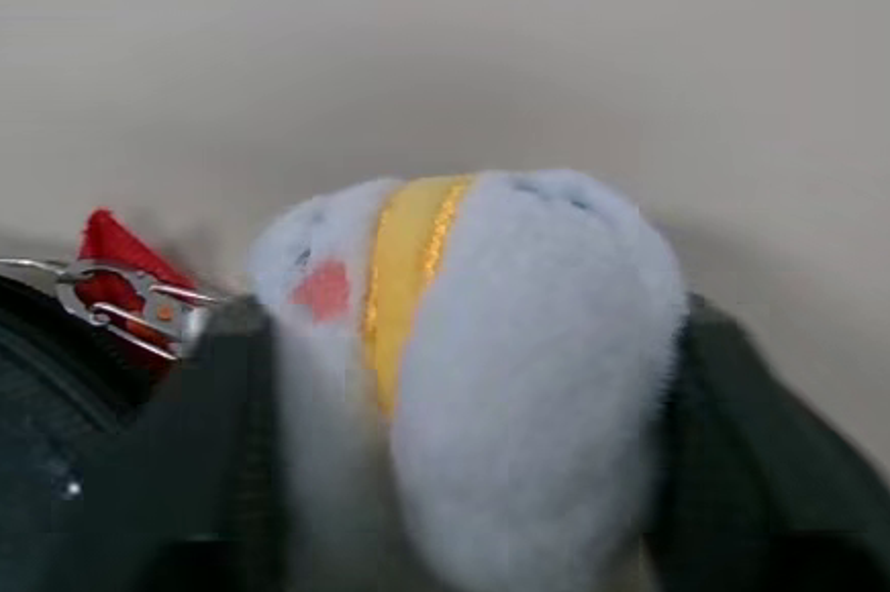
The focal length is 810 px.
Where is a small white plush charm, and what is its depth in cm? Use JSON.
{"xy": [480, 325], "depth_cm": 7.4}
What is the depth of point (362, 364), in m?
0.079
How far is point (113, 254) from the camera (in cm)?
13.3
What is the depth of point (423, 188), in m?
0.087
